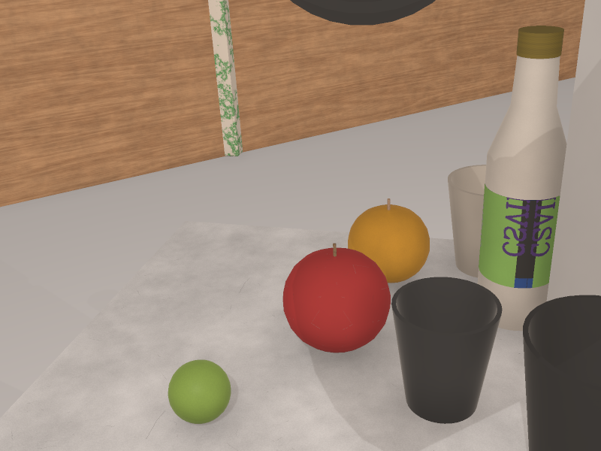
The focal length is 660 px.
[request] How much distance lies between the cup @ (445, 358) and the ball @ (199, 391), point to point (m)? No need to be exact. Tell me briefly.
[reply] From the cup @ (445, 358) to the ball @ (199, 391) it is 0.16 m.
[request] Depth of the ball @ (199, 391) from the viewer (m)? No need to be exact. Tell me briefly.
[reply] The depth of the ball @ (199, 391) is 0.44 m.
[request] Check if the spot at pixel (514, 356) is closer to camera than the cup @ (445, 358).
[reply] no
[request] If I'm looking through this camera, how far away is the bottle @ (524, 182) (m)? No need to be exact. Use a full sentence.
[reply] Seen from the camera, the bottle @ (524, 182) lies at a depth of 0.48 m.
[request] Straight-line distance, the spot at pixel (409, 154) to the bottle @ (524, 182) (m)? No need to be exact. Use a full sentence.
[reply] In the real scene, the spot at pixel (409, 154) and the bottle @ (524, 182) are separated by 2.42 m, point to point.
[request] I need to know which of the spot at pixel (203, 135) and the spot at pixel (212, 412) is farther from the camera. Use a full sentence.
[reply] Between the spot at pixel (203, 135) and the spot at pixel (212, 412), the object deeper in the scene is the spot at pixel (203, 135).
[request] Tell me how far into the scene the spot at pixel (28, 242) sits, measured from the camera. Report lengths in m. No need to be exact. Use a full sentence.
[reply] The camera sees the spot at pixel (28, 242) at a depth of 2.29 m.
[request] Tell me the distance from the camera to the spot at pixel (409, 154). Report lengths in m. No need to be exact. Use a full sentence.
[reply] The camera sees the spot at pixel (409, 154) at a depth of 2.87 m.
